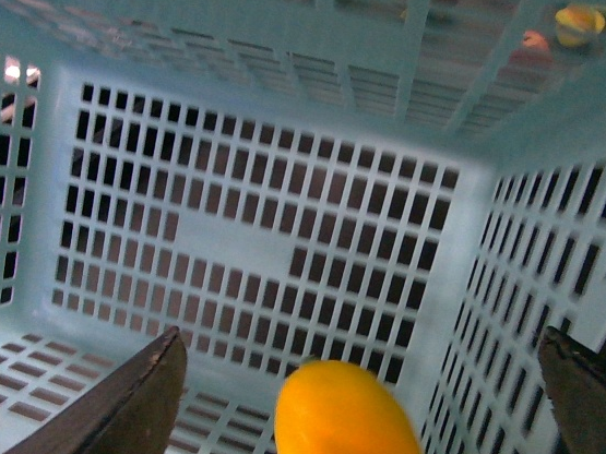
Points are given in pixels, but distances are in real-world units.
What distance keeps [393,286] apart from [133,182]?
20.2cm

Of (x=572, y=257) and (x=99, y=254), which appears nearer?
(x=572, y=257)

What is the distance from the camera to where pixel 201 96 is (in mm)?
302

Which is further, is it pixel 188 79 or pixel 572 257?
pixel 188 79

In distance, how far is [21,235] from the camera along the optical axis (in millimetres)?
325

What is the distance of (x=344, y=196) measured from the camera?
0.300 metres

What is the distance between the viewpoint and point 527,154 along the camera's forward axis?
223 millimetres

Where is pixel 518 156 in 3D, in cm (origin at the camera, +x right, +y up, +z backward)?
(11.9, 3.9, -23.8)

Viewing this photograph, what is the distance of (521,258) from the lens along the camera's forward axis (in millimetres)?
206

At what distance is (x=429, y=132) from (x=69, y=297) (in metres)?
0.295

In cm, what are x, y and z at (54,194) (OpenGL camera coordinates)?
(-18.7, 2.4, -33.1)

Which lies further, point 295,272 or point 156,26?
point 295,272

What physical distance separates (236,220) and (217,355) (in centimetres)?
10.2

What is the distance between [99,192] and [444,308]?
263 mm

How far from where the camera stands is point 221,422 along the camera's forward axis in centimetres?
28.7

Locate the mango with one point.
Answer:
(343,432)

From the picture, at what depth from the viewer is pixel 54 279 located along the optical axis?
34.1cm

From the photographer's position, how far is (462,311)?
0.278 m
